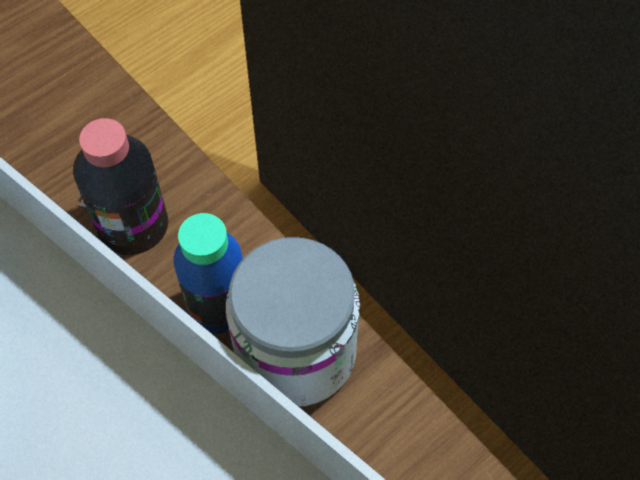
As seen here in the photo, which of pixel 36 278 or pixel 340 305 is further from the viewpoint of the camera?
pixel 36 278

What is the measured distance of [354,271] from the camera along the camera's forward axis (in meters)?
1.441

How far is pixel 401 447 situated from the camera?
663mm

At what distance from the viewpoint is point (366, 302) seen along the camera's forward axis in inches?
56.79

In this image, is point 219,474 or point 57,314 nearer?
point 219,474

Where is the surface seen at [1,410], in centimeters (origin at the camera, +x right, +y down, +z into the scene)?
(-21.7, 11.6, 67.4)

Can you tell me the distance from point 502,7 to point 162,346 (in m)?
0.373

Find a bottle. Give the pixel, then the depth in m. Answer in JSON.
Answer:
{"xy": [120, 188], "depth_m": 0.661}

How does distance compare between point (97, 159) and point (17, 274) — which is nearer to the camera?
point (97, 159)

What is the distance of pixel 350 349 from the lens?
638mm

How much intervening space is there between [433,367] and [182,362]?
75.5 centimetres

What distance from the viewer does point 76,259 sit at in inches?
28.49

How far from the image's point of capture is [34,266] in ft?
2.383

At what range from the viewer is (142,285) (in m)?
0.639

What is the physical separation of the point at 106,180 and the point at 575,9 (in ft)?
1.163

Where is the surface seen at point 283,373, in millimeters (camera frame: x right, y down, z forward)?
(-23, 83, 617)

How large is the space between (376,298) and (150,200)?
779 mm

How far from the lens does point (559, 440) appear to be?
121.0cm
